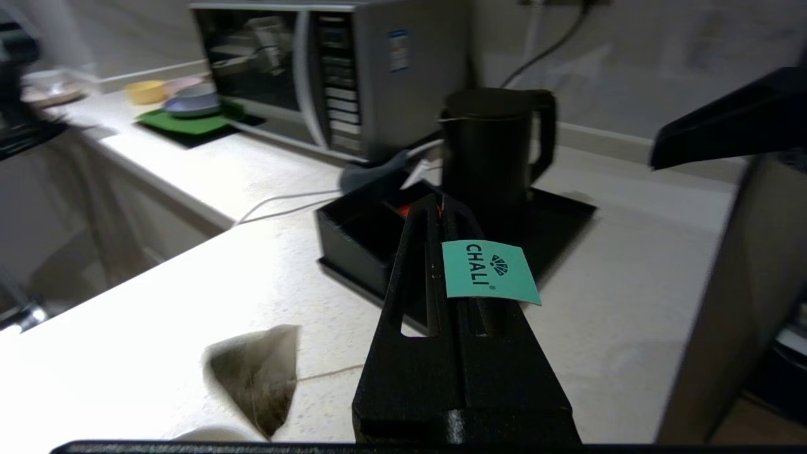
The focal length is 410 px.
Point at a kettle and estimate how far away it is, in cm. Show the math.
Location: (492, 174)
Endpoints: (498, 88), (498, 231)
Apparent span = 231 - 88 = 143 px
Actual span ≈ 19.1 cm
Depth = focal length · actual span / apparent span = 410 · 19.1 / 143 = 54.8 cm
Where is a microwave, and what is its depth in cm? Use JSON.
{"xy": [337, 71], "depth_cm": 65.7}
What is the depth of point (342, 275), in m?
0.508
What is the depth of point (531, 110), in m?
0.503
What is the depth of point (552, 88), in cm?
80.9
